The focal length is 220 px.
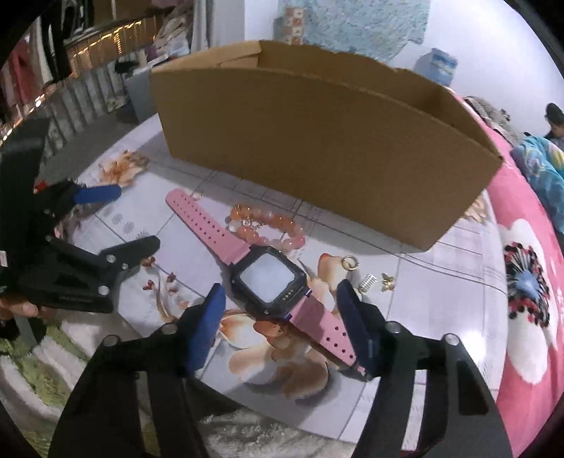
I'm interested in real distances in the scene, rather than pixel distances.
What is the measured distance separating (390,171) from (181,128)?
0.204 metres

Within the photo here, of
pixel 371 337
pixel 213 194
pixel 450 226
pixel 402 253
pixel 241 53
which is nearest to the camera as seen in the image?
pixel 371 337

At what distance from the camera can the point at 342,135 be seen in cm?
13.6

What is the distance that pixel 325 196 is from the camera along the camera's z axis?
18.5cm

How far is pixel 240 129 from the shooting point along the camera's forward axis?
0.169 metres

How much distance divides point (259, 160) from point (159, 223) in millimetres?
111

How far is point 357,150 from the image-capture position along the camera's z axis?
0.461 ft

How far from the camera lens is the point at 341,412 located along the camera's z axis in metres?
0.101

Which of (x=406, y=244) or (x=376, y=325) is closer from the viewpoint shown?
(x=376, y=325)

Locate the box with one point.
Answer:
(317, 141)

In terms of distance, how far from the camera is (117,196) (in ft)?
0.632

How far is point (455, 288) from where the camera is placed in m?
0.142

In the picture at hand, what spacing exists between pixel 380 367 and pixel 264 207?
15.8 cm

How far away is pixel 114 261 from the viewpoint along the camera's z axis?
0.116 meters

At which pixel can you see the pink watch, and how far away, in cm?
(266, 278), 13.9 cm

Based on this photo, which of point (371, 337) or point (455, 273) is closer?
point (371, 337)

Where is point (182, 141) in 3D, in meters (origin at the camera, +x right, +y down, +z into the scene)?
(-0.108, -0.102, 0.208)

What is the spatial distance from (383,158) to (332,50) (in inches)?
9.63

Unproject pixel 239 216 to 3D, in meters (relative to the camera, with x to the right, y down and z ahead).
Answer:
(-0.035, -0.014, 0.186)
